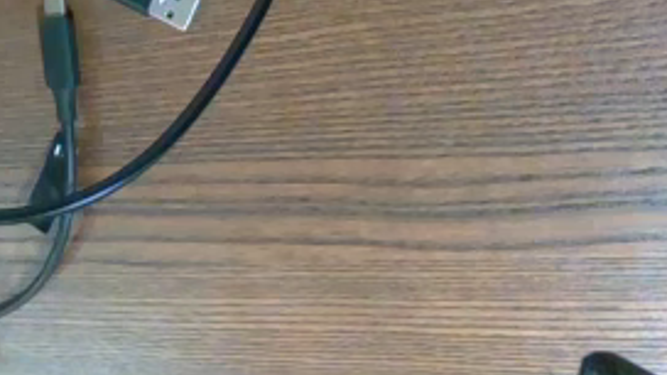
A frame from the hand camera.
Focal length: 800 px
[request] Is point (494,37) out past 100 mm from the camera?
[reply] yep
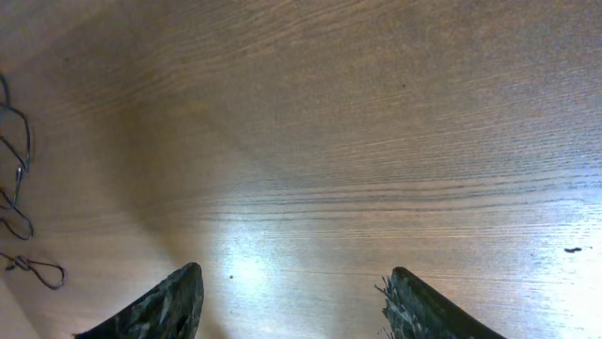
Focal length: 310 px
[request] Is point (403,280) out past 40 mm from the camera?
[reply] yep
